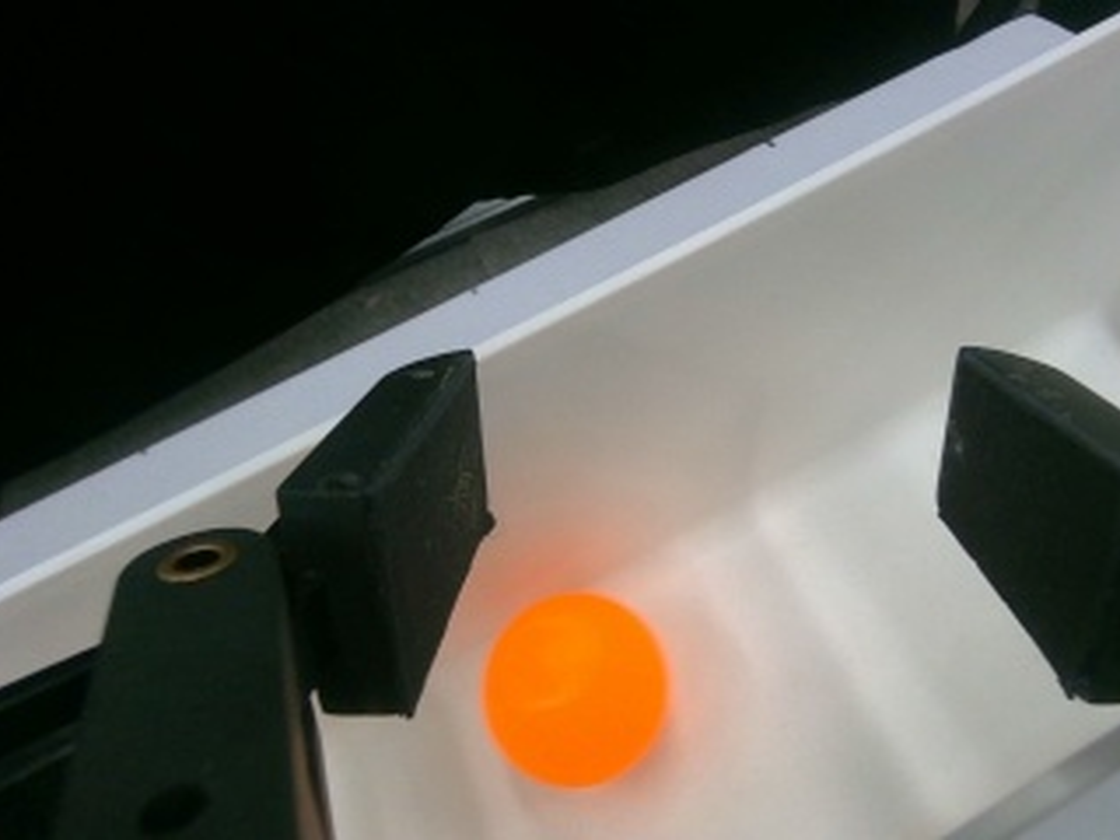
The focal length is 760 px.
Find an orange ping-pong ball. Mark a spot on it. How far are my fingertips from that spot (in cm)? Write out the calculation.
Where the fingertips would meet: at (720, 463), depth ≈ 11.2 cm
Orange ping-pong ball: at (575, 673), depth ≈ 16.6 cm
Forward = object depth - fingertip depth = 16.6 - 11.2 = 5.4 cm
Right of the fingertips ≈ -2.7 cm
Down from the fingertips ≈ 4.9 cm
Distance = sqrt(forward^2 + right^2 + down^2) = sqrt(5.4^2 + (-2.7)^2 + 4.9^2) = 7.8 cm
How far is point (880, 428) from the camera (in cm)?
20.5
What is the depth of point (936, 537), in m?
0.194
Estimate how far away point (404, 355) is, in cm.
26.8
